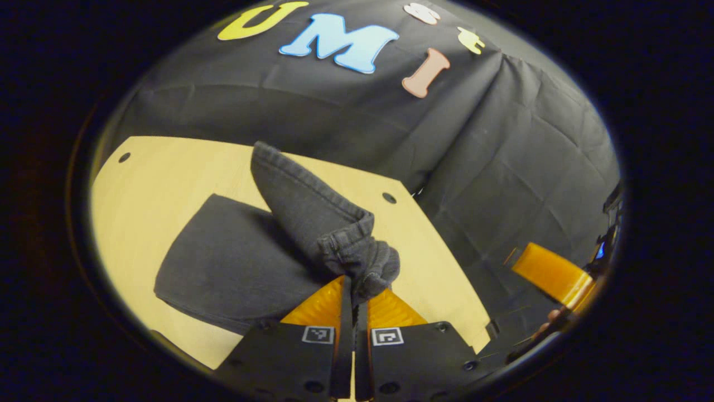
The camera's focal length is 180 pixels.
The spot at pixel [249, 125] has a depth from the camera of 43 cm.
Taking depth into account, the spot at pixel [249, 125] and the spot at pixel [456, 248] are 81 cm apart.
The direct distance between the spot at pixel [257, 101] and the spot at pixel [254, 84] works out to 7 cm.
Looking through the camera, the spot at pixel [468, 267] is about 49 cm away.
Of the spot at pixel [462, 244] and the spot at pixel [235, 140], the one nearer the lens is the spot at pixel [235, 140].
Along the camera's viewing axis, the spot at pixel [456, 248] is 52 cm out.
